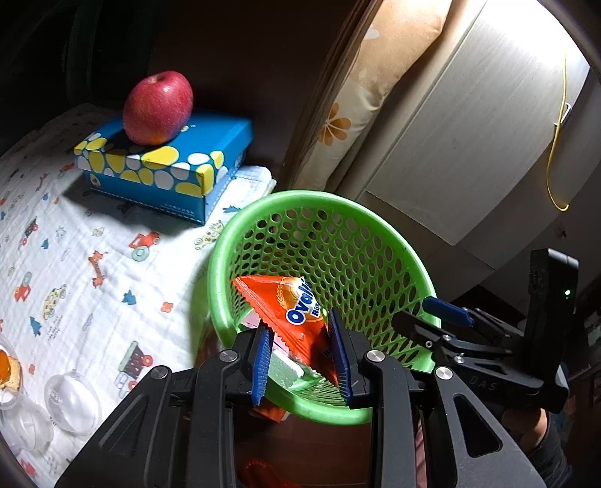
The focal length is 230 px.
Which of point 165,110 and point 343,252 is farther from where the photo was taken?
point 343,252

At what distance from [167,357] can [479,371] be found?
0.787ft

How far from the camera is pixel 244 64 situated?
0.231 metres

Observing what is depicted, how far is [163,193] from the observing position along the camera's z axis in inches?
8.95

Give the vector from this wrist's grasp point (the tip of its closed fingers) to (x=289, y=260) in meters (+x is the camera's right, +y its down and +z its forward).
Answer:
(-0.017, -0.026, 0.243)

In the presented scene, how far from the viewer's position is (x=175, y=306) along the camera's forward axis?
0.201 metres

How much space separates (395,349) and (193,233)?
301 mm

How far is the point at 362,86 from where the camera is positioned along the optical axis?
451 millimetres

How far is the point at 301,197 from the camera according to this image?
0.924 feet

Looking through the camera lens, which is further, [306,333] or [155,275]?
[155,275]

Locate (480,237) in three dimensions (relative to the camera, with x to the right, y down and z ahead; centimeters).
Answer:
(60.5, -6.2, 59.9)

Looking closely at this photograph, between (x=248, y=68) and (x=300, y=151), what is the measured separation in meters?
0.166

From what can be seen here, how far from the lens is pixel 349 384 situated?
0.224ft

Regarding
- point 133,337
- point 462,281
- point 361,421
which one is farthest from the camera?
point 462,281

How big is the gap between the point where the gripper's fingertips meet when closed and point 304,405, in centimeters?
7.5

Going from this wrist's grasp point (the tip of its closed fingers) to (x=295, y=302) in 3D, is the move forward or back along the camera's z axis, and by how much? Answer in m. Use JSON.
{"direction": "back", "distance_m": 0.018}

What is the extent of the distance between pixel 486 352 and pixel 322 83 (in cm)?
34.3

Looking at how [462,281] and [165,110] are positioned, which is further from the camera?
[462,281]

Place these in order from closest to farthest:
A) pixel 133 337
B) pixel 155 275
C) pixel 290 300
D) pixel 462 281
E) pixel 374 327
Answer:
pixel 290 300
pixel 133 337
pixel 155 275
pixel 374 327
pixel 462 281

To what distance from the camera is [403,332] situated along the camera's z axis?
6.29 inches

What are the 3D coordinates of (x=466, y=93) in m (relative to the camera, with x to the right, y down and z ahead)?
(0.372, -0.363, 0.317)

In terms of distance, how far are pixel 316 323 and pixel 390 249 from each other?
241 millimetres

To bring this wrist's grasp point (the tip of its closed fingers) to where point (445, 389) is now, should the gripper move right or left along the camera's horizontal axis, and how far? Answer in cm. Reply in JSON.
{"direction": "right", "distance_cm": 4.6}

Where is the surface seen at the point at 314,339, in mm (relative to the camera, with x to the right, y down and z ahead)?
(7, 40, 106)

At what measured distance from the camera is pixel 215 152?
0.219m

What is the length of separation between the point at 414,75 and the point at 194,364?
744 mm

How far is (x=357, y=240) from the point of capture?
0.338 metres
